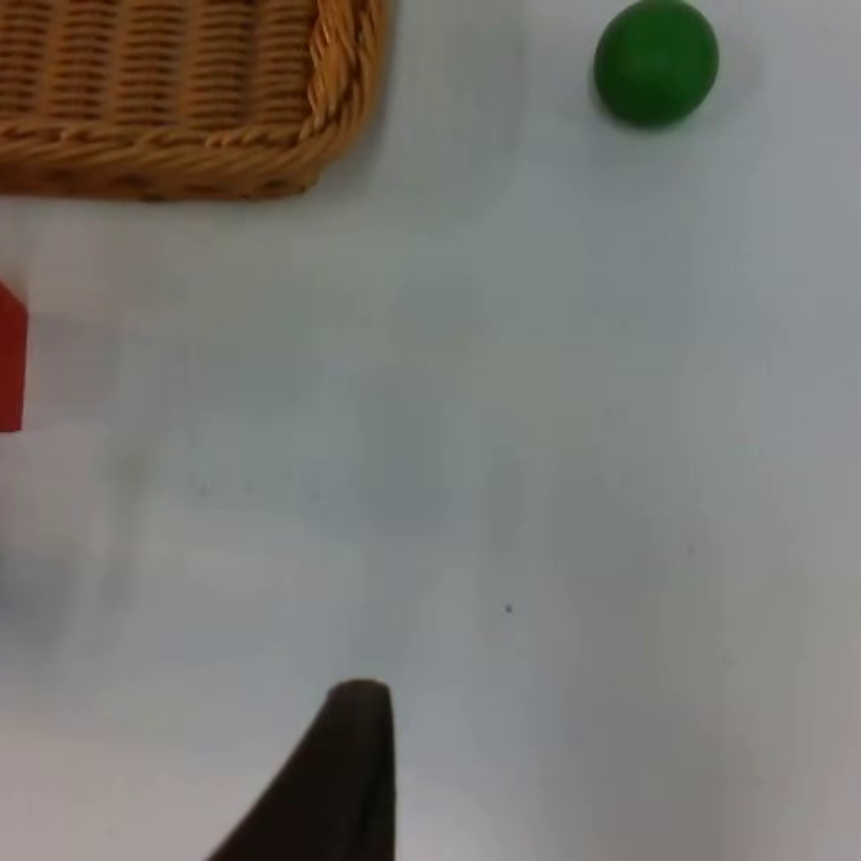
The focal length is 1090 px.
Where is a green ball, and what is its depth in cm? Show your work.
Location: (657, 61)
Edge pixels: (594, 64), (718, 64)
Size in the image = 718 − 594 = 124 px
Actual size ≈ 4.3 cm
Distance = focal length × actual size / size in the image = 1090 × 4.3 / 124 = 37.8 cm
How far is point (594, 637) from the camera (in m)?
0.360
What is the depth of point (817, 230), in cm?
40.2
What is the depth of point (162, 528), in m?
0.375
